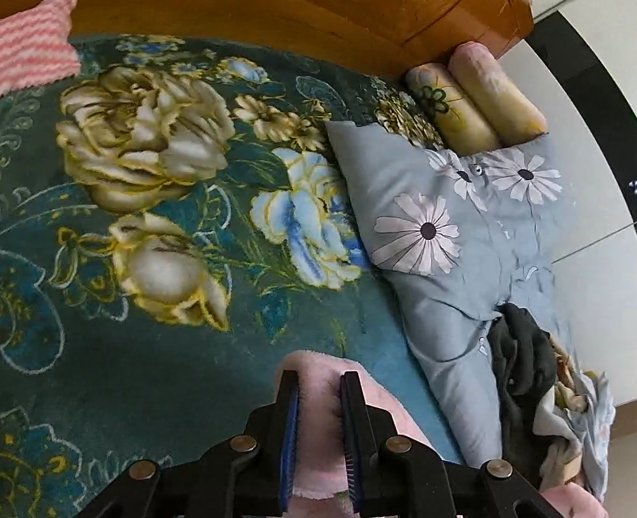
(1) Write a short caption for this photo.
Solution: A gripper holds a piece of pink cloth above a bed with bedding and clothes piled along one side.
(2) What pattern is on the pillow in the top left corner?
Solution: It has pink and white zigzag stripes.
(3) From the camera, how far is the teal flowered blanket located at x=95, y=263?
Solution: about 225 mm
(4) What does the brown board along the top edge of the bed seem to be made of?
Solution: It seems to be made of polished wood.
